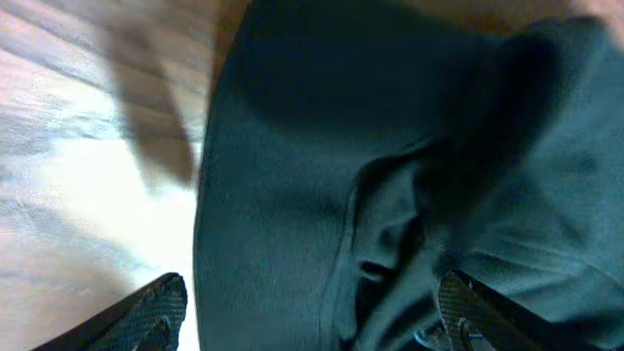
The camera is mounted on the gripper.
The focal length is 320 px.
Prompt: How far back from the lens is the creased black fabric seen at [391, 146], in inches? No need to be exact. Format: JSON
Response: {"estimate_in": 5}

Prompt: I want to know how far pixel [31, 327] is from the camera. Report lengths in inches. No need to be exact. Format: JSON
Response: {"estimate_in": 5}

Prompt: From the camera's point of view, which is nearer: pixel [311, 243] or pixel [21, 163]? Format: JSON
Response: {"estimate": "pixel [21, 163]"}

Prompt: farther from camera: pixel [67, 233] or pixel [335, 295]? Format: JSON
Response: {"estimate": "pixel [335, 295]"}

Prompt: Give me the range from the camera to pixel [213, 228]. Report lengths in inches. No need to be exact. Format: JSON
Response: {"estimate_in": 5}

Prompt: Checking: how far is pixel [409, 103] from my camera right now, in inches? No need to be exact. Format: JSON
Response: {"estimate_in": 5}

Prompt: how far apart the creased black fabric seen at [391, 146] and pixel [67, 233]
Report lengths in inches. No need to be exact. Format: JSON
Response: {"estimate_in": 5}

